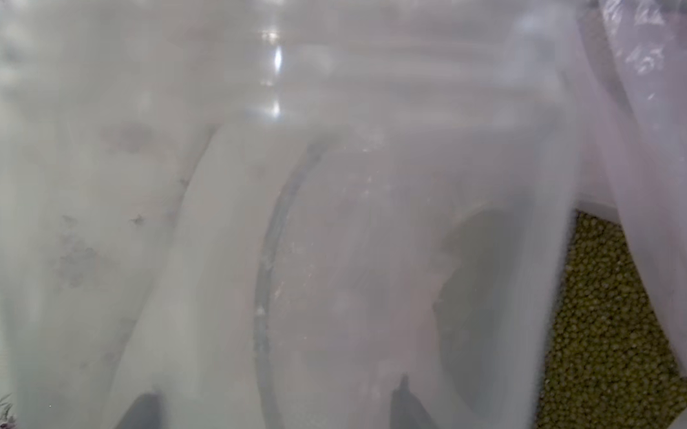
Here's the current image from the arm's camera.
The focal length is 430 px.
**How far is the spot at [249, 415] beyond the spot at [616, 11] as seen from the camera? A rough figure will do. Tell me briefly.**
Looks like 3 inches.

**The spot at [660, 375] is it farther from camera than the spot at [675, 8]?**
yes

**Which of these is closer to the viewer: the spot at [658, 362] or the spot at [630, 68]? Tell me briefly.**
The spot at [630, 68], by the look of it.

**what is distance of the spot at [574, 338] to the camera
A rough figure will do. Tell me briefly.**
About 15 inches from the camera.

